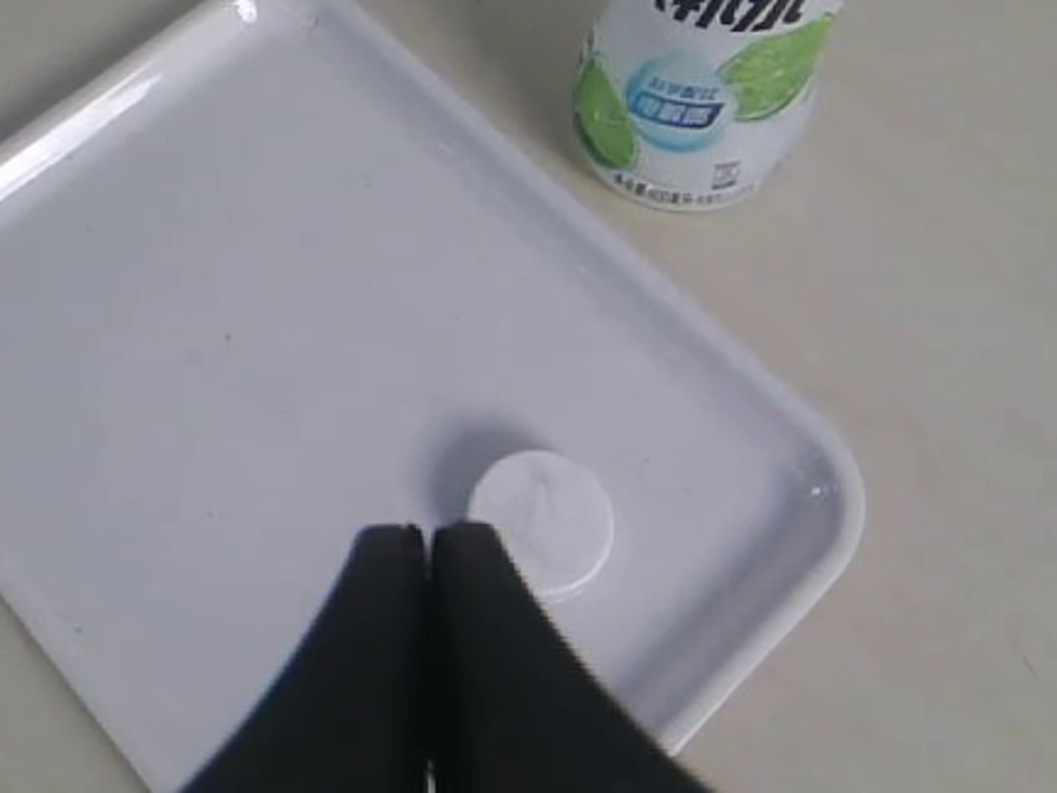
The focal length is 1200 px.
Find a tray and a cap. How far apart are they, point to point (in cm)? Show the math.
Tray: at (126, 356), depth ≈ 35.9 cm
Cap: at (539, 520), depth ≈ 33.0 cm
Gap across the image ≈ 12.7 cm
Depth gap = 35.9 − 33.0 = 2.9 cm
Total distance = √(gap across the image² + depth gap²) = √(12.7² + 2.9²) = 13.0 cm
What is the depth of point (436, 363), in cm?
35.6
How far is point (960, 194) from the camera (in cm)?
38.1
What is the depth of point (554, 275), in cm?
36.8
